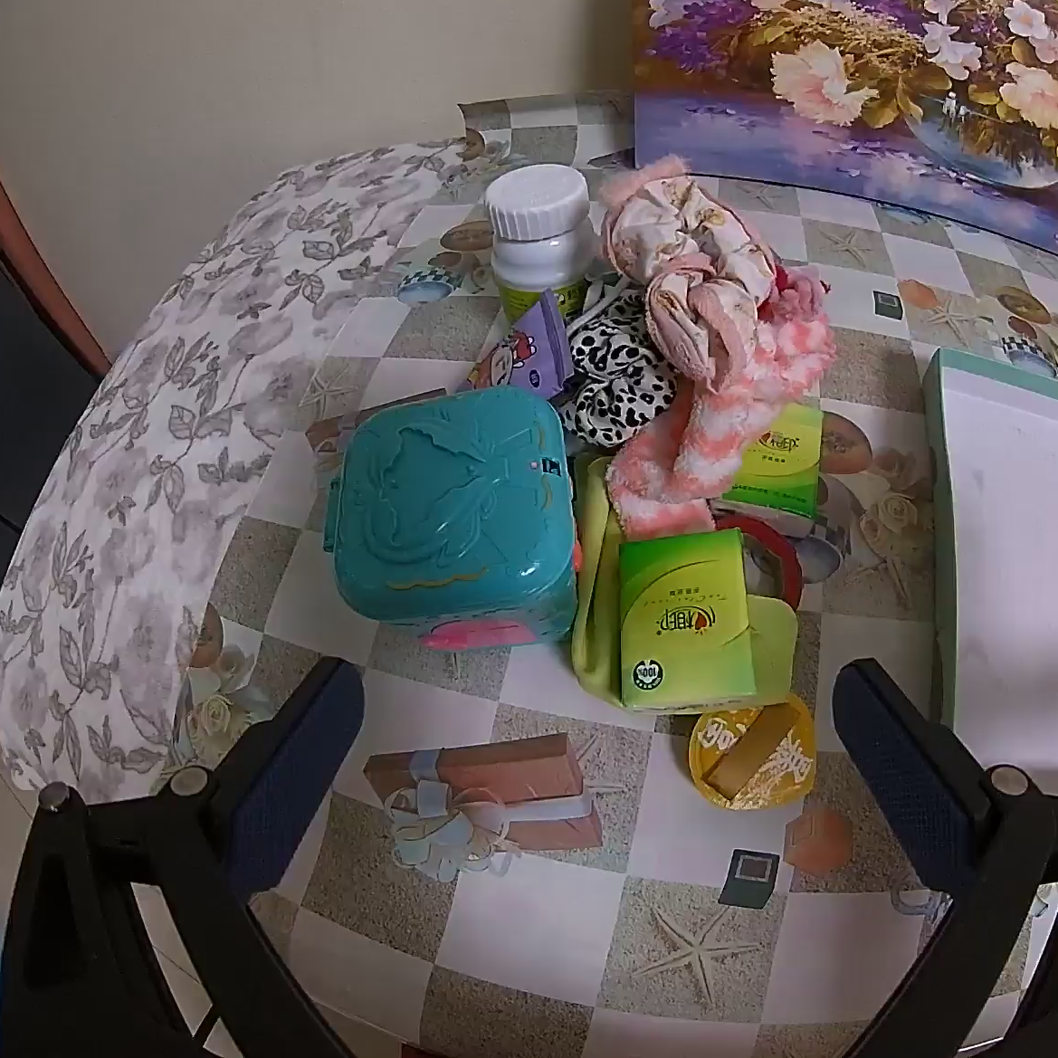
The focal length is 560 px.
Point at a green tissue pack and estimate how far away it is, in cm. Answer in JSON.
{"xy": [685, 634], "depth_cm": 19.0}
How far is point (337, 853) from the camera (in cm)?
19.2
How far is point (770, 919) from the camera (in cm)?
16.8
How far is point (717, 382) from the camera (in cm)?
19.3
